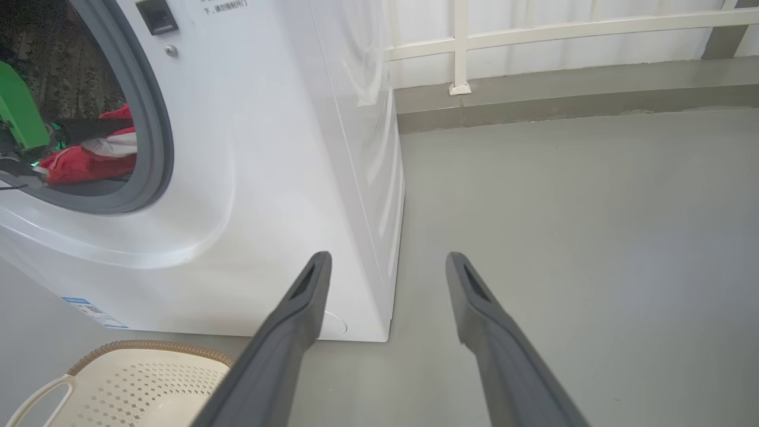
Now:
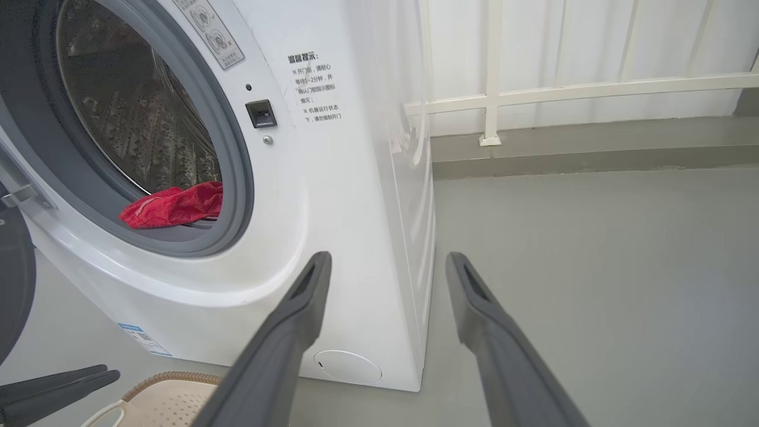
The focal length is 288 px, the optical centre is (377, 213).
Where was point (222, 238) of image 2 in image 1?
[145, 188]
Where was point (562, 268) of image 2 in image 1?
[530, 213]
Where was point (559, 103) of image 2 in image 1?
[531, 47]
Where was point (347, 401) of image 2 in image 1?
[314, 356]
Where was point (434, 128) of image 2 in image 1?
[403, 79]
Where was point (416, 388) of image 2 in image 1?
[383, 338]
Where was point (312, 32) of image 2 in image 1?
out of view
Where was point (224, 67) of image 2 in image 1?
out of view
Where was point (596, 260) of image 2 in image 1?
[563, 204]
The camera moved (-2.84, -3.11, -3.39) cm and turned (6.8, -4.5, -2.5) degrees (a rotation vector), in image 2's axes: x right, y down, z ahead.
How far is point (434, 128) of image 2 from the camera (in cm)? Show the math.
Same point in image 1: (403, 79)
Lens distortion: small
Without the rotation = (403, 79) rotated by (-6.8, 4.5, 2.5) degrees = (429, 119)
Disparity in y = 119 - 128 = -9 px, too small to triangulate
Depth ≈ 106.8 cm
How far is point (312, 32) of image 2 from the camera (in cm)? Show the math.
Same point in image 1: out of view, so can't triangulate
Depth ≈ 18.3 cm
